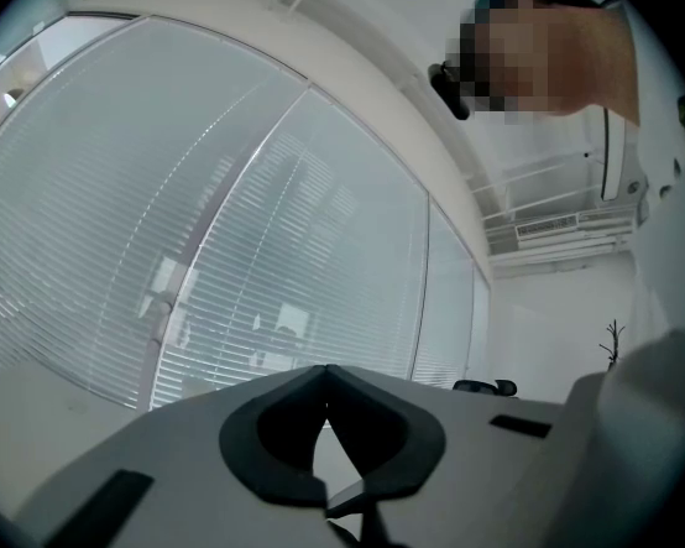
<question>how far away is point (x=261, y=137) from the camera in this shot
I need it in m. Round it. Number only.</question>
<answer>0.55</answer>
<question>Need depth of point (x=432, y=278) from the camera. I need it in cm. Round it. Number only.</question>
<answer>115</answer>
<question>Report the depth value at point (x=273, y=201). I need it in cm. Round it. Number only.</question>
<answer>56</answer>
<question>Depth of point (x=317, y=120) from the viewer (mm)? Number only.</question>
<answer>730</answer>
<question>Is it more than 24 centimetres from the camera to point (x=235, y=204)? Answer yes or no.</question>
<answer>Yes</answer>
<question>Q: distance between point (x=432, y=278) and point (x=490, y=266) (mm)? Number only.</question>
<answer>2284</answer>
